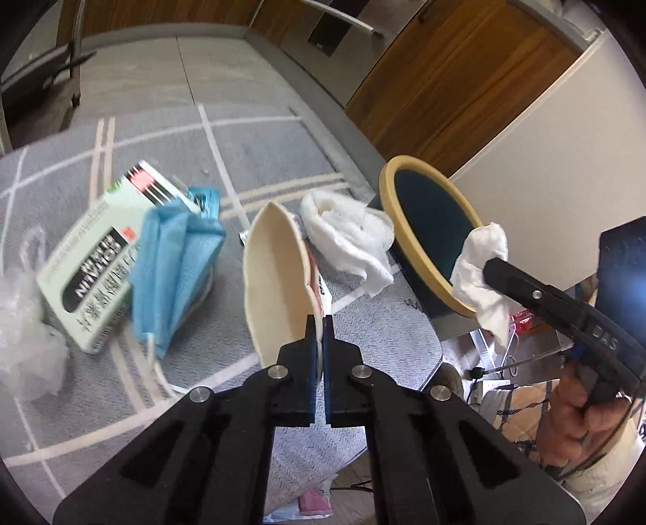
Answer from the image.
Find the depth of the surface at (210, 318). Use centimeters. Return JSON.
=> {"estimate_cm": 15.6}
What distance is the surface at (382, 156) from the camera at, in centimeters? Return JSON.
=> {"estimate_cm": 65.5}
how far is it the surface at (183, 159) to the surface at (186, 339)
Use centimeters. Return JSON.
=> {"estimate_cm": 16.9}
